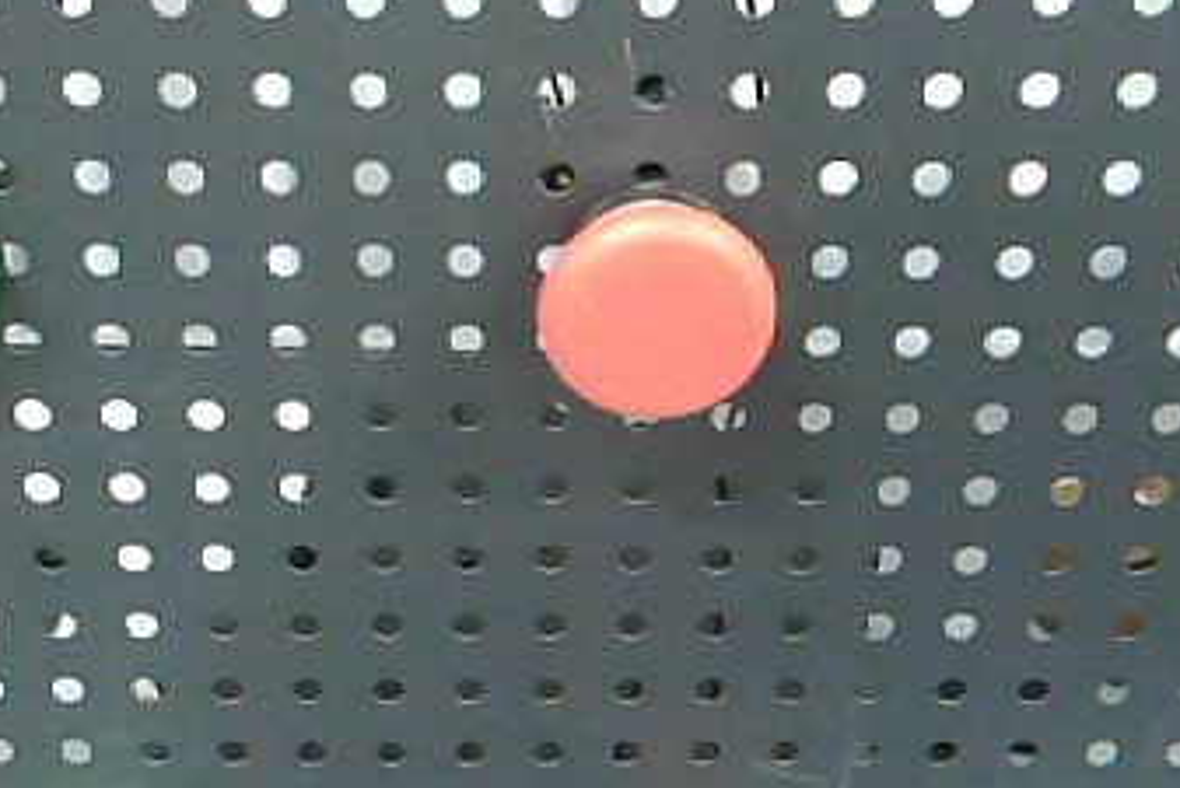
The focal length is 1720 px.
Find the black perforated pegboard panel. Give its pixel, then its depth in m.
(1125, 628), 0.335 m
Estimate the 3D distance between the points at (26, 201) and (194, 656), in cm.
9.9
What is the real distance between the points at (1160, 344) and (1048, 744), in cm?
9.2
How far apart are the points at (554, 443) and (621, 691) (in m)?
0.058
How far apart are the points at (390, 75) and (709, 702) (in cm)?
14.3
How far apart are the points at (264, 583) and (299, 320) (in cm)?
5.7
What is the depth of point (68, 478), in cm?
31.8
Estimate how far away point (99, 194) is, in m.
0.294
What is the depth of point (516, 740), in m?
0.346
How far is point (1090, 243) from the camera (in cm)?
29.7
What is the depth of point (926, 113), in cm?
28.5
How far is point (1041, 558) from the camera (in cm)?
32.7
